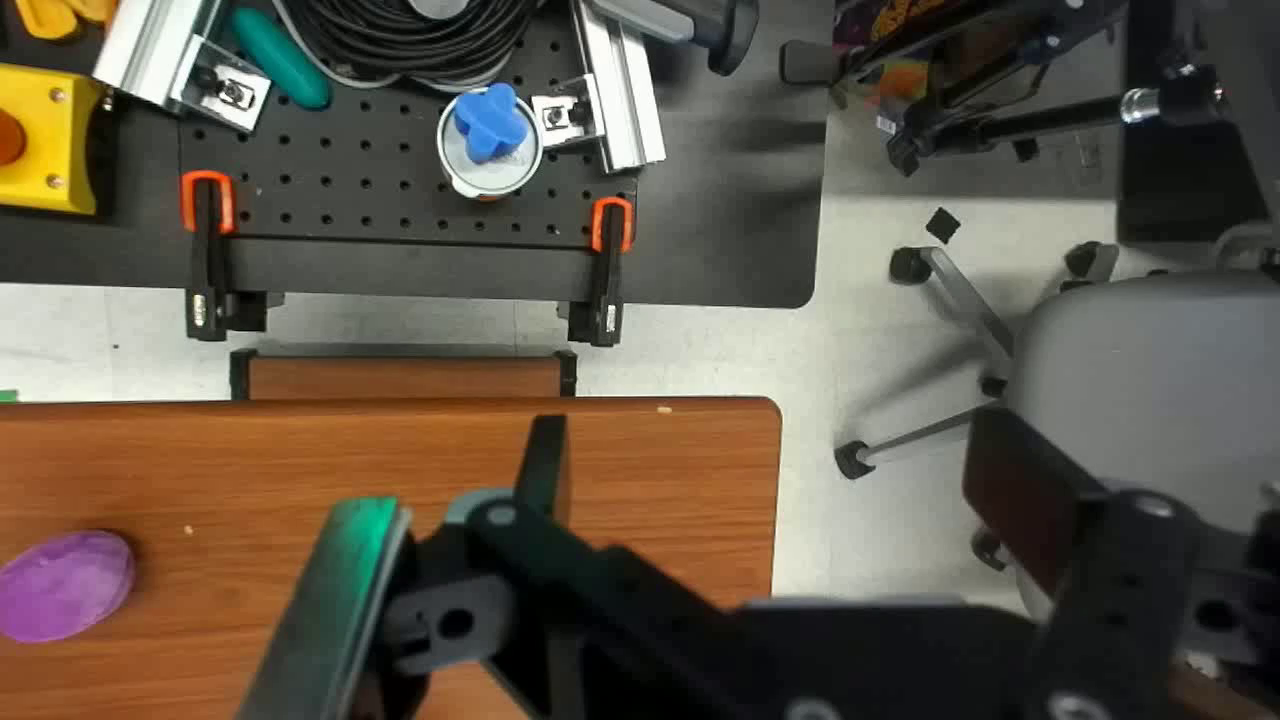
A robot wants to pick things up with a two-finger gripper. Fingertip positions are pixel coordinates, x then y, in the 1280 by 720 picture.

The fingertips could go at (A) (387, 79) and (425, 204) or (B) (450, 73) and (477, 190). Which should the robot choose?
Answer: B

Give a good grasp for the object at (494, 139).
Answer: [[502, 57], [540, 178]]

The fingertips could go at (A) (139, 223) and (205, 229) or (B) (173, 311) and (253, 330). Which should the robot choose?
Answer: B

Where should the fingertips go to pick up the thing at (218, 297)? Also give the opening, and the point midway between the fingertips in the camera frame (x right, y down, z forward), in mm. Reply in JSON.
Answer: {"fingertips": [[181, 253], [245, 257]], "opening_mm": 38, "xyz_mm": [-280, -70, 479]}

